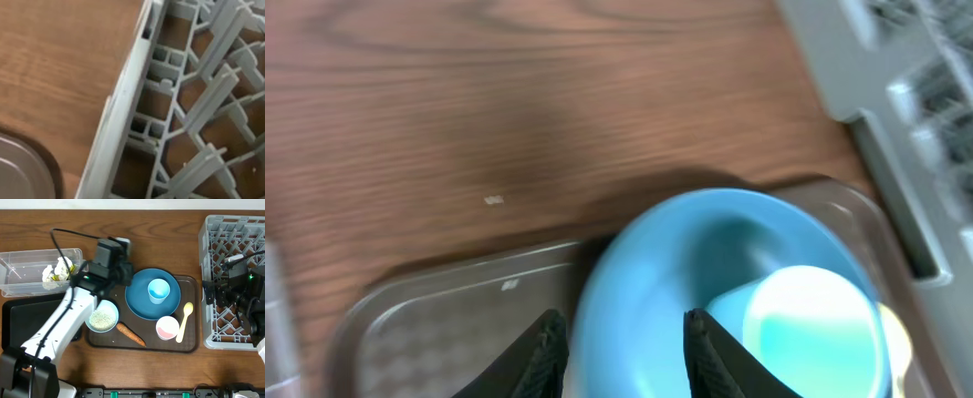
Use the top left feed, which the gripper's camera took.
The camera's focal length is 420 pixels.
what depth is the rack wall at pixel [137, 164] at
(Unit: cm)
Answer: 31.2
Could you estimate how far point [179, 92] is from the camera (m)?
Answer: 0.344
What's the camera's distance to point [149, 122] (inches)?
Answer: 12.6
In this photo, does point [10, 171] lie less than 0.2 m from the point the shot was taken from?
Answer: No
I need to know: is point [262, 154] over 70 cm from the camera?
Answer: No
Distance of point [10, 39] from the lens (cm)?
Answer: 35.2
